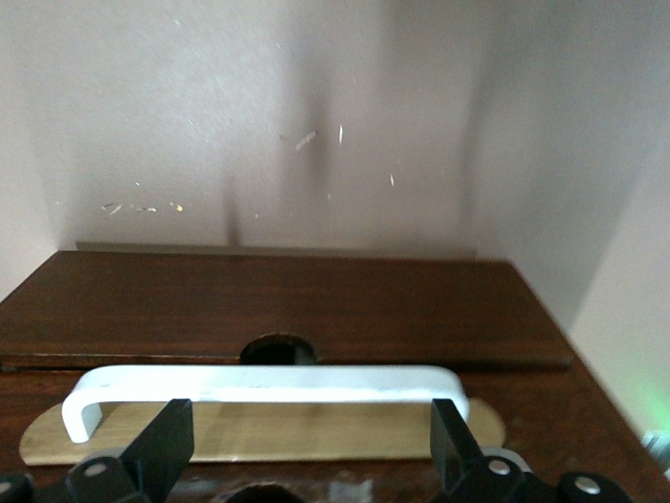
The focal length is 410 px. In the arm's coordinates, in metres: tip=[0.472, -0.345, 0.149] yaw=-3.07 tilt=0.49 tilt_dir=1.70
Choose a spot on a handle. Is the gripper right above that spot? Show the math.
Handle: at (263, 386)
Going straight down, the gripper lands at: (316, 224)
Offset right in the image ≈ -0.019 m
Offset up in the image ≈ 0.012 m (measured parallel to the ground, though from here the point appears below the landing spot)
Image right, in the arm's axes = (cos(yaw), sin(yaw)) = (cos(-3.07), sin(-3.07)) = (-0.997, -0.072)
Image up, in the arm's axes = (-sin(yaw), cos(yaw)) = (0.072, -0.997)
Move = offset right * image right + offset up * image up = -0.019 * (-0.997, -0.072) + 0.012 * (0.072, -0.997) = (0.020, -0.011) m
New position = tip + move = (0.472, -0.345) + (0.020, -0.011) = (0.492, -0.356) m
Length of the move = sqrt(0.020^2 + (-0.011)^2) = 0.023 m
Lined up (within 0.02 m)? 0.023 >= 0.02, so no
